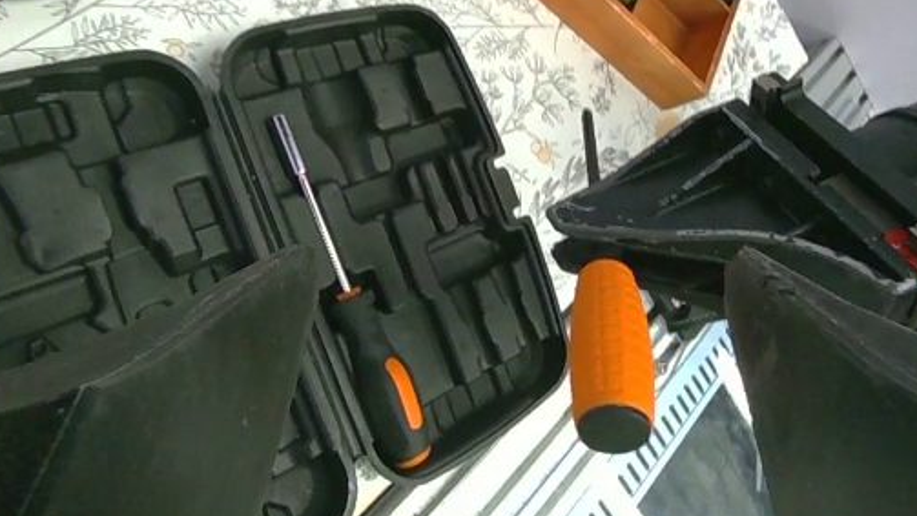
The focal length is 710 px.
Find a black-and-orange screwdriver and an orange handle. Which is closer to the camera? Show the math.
Black-and-orange screwdriver: pixel (374, 358), depth ≈ 36.8 cm
Orange handle: pixel (611, 352), depth ≈ 21.0 cm
Compare the depths: 21.0 < 36.8
Answer: orange handle
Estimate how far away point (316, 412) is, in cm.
34.8
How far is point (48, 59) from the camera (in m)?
0.337
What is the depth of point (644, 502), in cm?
48.9
